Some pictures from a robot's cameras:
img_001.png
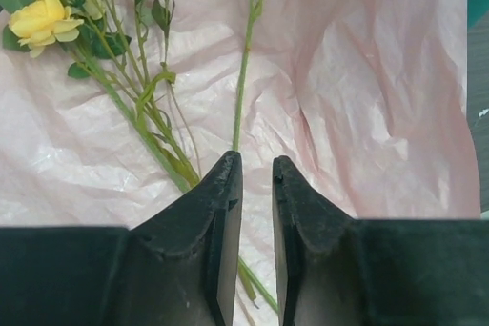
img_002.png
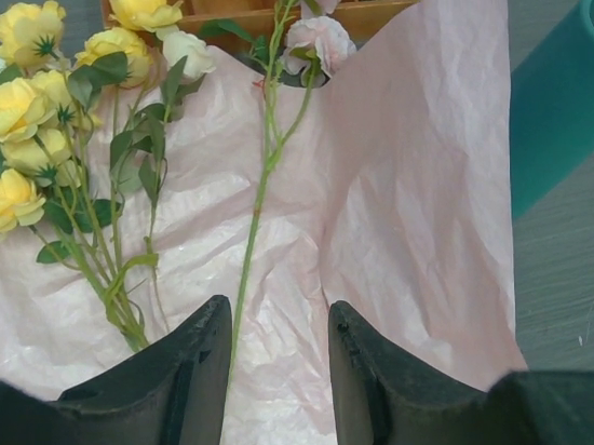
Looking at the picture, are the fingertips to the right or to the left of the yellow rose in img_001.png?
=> Right
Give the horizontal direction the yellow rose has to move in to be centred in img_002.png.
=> Right
